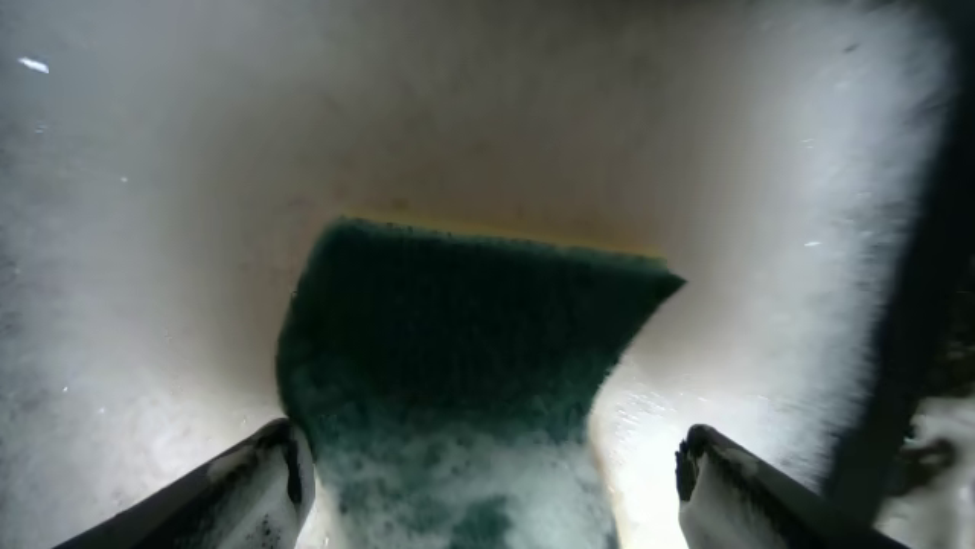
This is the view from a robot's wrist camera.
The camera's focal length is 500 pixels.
**Question:** Sideways adjustment for the green sponge @ <456, 336> in centimetres? Just the number. Count left as positive.
**Answer:** 0.6

**Question:** Robot, how far forward along the gripper's axis is the green sponge @ <456, 336> from your fingertips in centimetres? Just the number.
**Answer:** 0.6

